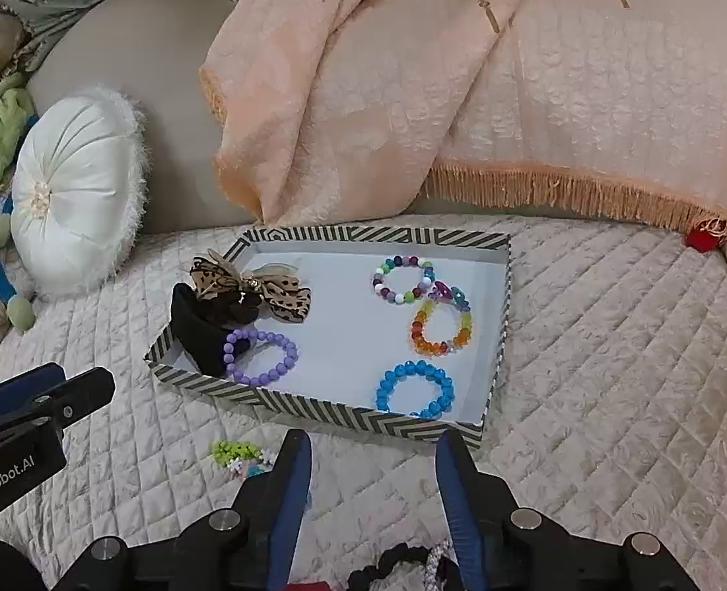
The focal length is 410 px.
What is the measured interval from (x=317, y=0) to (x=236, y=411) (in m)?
0.50

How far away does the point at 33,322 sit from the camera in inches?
22.87

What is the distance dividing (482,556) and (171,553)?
64 mm

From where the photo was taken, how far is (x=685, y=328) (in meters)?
0.31

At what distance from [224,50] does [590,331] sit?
0.60m

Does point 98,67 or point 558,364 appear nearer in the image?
point 558,364

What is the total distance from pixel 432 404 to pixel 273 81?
1.424 ft

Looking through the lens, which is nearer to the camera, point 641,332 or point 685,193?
point 641,332

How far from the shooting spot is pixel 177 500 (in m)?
0.28

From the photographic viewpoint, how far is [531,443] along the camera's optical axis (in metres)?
0.26

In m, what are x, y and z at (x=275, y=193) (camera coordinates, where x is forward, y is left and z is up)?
(0.559, 0.124, 0.146)

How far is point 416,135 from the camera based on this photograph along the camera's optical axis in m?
0.44

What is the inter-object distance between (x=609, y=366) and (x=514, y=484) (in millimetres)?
137

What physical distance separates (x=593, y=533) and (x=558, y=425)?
0.09 m

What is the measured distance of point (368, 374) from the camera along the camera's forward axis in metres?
0.34

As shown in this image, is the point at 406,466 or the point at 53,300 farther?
the point at 53,300

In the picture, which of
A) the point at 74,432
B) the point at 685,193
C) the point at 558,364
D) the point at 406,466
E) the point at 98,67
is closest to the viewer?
the point at 406,466

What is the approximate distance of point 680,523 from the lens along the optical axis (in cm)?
18.0

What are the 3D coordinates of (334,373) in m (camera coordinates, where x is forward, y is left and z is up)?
(0.350, 0.025, -0.068)

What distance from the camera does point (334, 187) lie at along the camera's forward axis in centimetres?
53.3

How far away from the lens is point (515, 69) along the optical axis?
1.252ft

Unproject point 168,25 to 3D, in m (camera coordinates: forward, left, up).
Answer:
(0.507, 0.317, 0.455)

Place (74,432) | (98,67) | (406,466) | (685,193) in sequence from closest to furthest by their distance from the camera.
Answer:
(406,466), (74,432), (685,193), (98,67)
